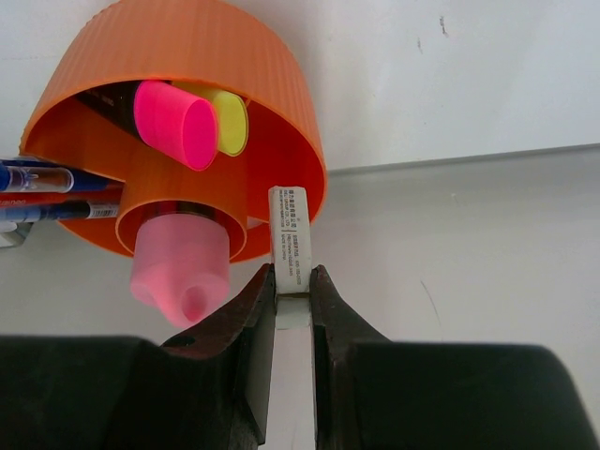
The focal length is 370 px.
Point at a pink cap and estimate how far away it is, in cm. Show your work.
Location: (180, 271)
Edges: (179, 214), (179, 325)
Size in pixels = 325 − 214 = 111 px
Real size ≈ 4.7 cm
Depth = focal length × real size ÷ size in pixels = 370 × 4.7 ÷ 111 = 15.7 cm
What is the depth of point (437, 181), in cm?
38.7
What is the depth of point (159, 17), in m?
0.160
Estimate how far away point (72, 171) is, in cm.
16.6
